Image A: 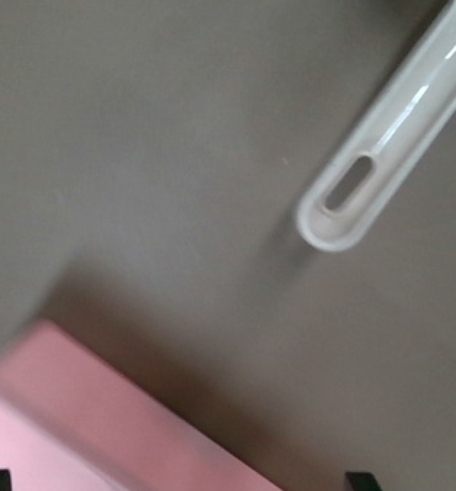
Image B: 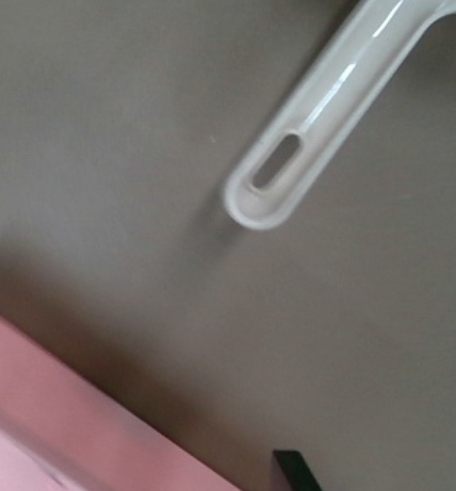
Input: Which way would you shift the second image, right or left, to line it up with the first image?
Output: Right.
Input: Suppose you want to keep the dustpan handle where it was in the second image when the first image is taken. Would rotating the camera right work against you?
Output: No.
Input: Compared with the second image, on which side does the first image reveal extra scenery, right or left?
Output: Left.
